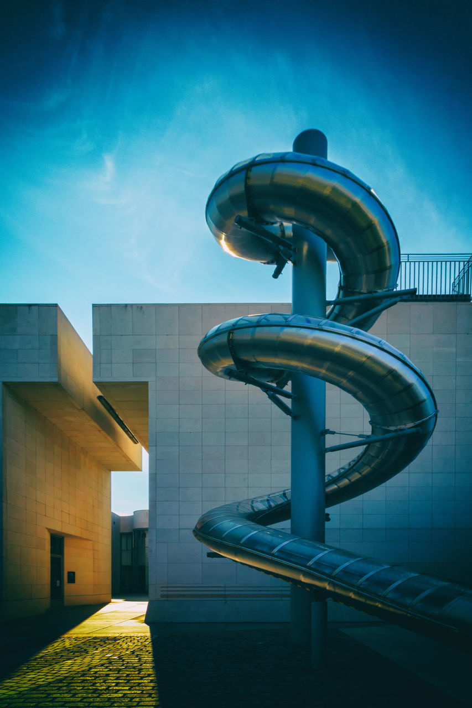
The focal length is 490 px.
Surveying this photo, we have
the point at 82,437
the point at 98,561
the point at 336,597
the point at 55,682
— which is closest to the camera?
the point at 336,597

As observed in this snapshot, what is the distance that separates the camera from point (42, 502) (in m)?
21.5

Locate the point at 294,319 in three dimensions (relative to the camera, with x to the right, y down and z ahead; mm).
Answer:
(1093, -640, 9242)

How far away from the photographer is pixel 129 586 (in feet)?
143

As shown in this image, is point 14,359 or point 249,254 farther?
point 14,359

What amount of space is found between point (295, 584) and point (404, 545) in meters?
10.4

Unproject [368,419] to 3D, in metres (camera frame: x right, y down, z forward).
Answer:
(4.75, 2.36, 17.64)

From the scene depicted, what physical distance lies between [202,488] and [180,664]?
23.1 ft

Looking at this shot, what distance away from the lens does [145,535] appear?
43.0 m

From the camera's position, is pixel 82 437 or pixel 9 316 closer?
pixel 9 316

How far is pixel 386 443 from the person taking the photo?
33.3ft

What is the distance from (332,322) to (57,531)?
1980 centimetres

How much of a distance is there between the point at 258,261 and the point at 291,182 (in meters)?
3.06

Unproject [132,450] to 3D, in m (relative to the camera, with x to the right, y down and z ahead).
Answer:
(-6.96, 6.49, 33.03)

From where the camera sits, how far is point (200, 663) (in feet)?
33.9

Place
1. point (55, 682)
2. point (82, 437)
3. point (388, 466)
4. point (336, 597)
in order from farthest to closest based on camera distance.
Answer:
1. point (82, 437)
2. point (388, 466)
3. point (55, 682)
4. point (336, 597)

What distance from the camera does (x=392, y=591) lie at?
275 inches

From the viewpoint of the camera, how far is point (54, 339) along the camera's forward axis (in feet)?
59.5

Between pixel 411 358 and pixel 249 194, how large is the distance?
10.6 metres

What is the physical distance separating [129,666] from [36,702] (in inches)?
99.4

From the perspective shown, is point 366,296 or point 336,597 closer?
point 336,597

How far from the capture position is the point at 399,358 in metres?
8.97

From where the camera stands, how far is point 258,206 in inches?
399
